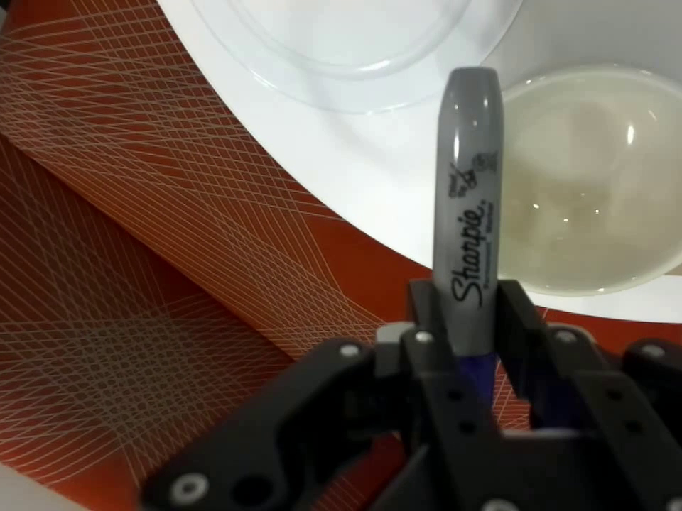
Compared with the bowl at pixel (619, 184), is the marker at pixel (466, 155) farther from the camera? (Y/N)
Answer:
N
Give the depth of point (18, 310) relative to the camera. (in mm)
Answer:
Roughly 730 millimetres.
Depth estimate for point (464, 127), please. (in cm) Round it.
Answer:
Point (464, 127) sits about 15 centimetres away.
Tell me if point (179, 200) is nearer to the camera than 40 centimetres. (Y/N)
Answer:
N
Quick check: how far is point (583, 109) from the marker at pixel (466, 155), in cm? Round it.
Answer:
15 centimetres
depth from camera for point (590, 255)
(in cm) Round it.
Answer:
I'd say 28 centimetres.
